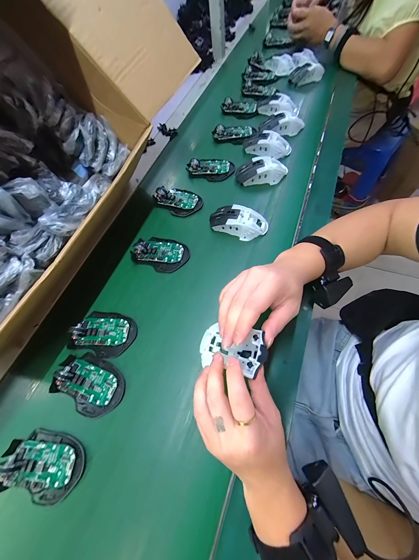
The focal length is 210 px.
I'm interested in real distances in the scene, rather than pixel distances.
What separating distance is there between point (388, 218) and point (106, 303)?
0.485 meters

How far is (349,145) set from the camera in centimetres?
90.4

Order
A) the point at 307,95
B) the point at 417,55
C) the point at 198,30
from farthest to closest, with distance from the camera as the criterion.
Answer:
the point at 198,30
the point at 417,55
the point at 307,95

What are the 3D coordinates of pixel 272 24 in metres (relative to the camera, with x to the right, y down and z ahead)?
(0.260, -1.048, 0.853)

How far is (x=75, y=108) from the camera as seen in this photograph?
399mm

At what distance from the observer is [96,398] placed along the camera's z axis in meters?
0.310

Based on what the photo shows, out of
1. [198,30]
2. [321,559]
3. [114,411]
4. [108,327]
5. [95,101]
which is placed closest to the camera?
[321,559]

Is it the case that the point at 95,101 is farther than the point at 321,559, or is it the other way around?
the point at 95,101

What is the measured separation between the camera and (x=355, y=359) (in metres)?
0.384

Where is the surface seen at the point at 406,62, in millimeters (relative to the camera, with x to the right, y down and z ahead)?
(612, -672, 643)

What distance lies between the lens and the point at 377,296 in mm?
455

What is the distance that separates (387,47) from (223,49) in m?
0.543

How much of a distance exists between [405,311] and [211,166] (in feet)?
1.729

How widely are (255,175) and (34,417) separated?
0.590 metres

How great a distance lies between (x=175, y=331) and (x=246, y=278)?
6.96 inches

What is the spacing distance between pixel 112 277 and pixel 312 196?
0.467m

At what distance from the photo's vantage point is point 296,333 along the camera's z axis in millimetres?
335

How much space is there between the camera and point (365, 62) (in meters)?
0.574

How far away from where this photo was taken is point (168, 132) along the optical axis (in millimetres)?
600

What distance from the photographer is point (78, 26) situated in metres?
0.310

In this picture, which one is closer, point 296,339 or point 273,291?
point 273,291

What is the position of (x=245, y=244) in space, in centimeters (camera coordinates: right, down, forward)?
(7.1, -7.0, 41.3)

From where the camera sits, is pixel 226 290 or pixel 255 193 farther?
pixel 255 193
